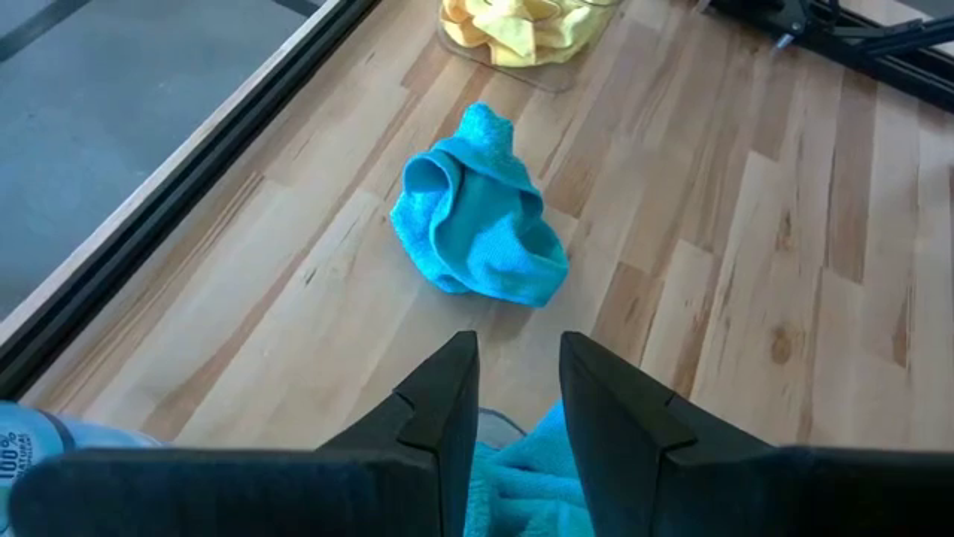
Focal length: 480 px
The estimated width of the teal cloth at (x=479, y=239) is 110 mm.
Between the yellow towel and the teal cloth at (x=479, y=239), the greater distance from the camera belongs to the yellow towel.
